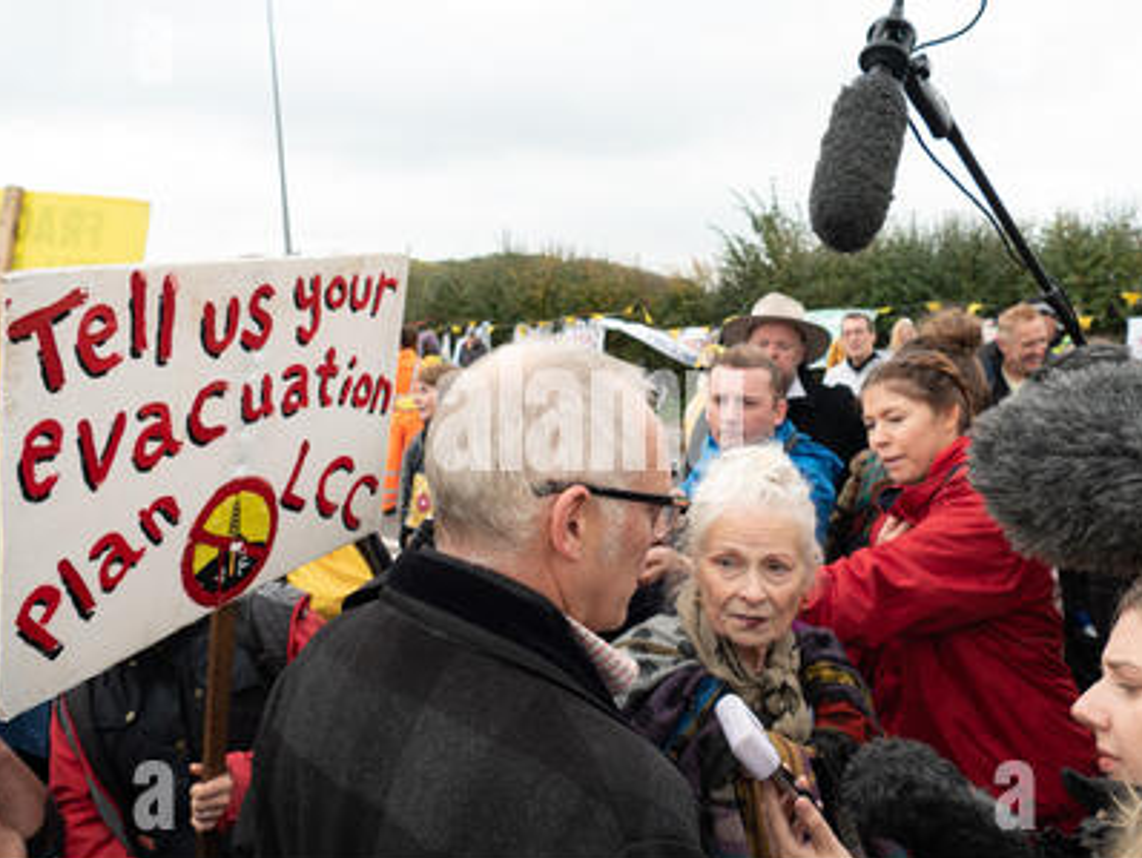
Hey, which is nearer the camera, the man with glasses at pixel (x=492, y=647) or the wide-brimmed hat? man with glasses
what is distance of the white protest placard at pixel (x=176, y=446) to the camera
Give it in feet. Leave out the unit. 5.4
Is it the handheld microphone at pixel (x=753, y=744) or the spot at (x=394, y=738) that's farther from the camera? handheld microphone at pixel (x=753, y=744)
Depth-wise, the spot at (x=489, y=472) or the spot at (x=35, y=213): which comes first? spot at (x=489, y=472)
